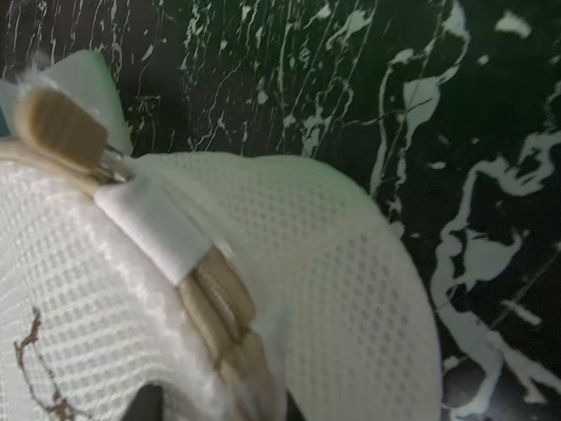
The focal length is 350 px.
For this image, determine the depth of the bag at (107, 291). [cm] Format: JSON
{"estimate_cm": 8.4}
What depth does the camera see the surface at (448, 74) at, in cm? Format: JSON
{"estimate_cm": 15.3}
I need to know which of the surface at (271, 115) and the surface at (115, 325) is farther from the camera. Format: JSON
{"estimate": "surface at (271, 115)"}
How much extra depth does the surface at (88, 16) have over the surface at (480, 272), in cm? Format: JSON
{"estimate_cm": 16.9}
